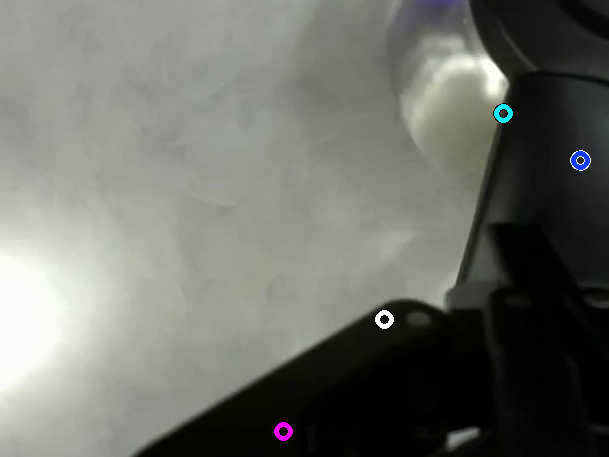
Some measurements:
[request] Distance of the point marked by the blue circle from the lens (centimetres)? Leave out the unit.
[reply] 16.8
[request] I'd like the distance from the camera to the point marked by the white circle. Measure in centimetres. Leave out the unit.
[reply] 12.0
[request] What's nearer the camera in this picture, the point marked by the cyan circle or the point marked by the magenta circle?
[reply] point marked by the magenta circle
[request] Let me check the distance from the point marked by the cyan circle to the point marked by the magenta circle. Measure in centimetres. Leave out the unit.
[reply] 11.7
